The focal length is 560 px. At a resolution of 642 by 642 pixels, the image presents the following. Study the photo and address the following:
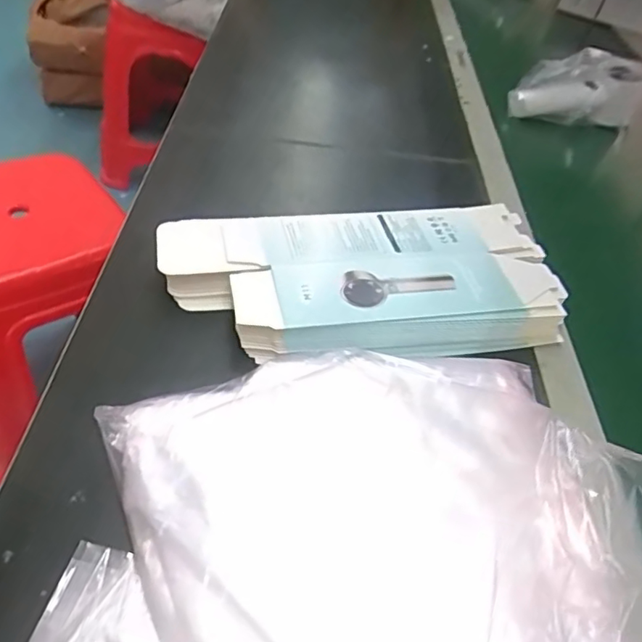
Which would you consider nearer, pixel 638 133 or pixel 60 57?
pixel 638 133

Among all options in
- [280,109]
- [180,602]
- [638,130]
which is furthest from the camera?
[638,130]

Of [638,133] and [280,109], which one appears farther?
[638,133]

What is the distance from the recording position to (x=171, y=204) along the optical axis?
0.442 m

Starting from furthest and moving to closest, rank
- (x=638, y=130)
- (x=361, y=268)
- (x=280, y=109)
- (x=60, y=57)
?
(x=60, y=57) > (x=638, y=130) > (x=280, y=109) > (x=361, y=268)

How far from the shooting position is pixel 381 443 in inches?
11.06

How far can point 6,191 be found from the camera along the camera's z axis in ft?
2.721

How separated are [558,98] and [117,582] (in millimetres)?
675

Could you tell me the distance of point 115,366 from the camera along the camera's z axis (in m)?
0.420

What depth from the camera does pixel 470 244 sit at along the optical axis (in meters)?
0.414

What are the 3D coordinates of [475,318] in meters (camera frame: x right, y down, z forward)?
(0.102, -0.001, 0.367)

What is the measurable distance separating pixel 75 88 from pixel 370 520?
5.606 ft

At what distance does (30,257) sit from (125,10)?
83.9 centimetres

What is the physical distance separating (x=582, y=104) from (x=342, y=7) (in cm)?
40.2

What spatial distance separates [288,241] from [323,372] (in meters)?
0.128

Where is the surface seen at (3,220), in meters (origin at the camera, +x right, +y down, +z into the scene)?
(-0.453, -0.143, 0.800)

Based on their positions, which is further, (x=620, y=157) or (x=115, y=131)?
(x=115, y=131)

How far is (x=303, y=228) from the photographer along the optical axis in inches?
16.24

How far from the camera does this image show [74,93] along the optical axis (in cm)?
162.8

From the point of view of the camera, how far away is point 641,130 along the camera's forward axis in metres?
0.719

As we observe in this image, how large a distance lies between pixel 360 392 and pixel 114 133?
4.745 feet

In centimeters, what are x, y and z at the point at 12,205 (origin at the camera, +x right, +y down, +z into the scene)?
(-44.9, -16.8, 82.0)

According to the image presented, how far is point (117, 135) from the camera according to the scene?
1509mm
